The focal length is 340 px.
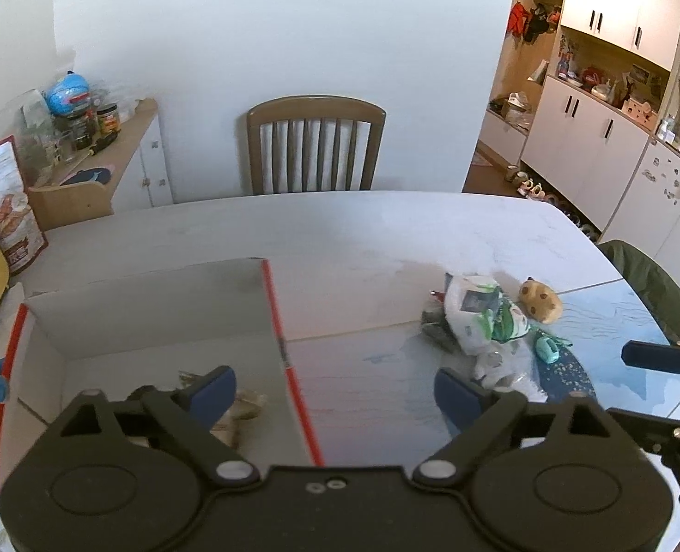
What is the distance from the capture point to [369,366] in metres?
0.37

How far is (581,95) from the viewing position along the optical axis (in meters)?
1.69

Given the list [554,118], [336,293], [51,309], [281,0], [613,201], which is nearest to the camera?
[51,309]

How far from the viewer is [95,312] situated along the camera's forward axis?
0.948 feet

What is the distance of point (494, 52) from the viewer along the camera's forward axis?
1067 mm

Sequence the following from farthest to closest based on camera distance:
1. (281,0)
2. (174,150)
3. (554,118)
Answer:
(554,118) > (174,150) > (281,0)

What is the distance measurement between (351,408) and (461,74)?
4.276 ft

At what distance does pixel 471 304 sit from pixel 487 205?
0.37 meters

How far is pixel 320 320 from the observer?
0.41 meters

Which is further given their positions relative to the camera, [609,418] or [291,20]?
[291,20]

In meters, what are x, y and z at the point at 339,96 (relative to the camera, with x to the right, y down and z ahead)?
(-0.002, -0.631, 1.092)

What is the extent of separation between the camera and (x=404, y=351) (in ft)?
1.27

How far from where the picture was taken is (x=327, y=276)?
1.513 ft

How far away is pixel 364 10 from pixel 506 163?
2179mm

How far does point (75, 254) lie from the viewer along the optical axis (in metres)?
0.44

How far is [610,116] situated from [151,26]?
8.059ft

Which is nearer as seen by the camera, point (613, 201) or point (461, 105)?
point (461, 105)

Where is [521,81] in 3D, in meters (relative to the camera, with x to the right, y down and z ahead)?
(1.560, -1.693, 2.323)

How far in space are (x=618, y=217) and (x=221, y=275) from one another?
234.6 cm

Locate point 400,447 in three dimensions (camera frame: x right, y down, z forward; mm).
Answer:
(60, 166, 304)

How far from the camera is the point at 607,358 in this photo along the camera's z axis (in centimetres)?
40.1

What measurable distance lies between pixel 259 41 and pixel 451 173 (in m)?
0.99

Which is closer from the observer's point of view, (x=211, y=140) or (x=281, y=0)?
(x=281, y=0)
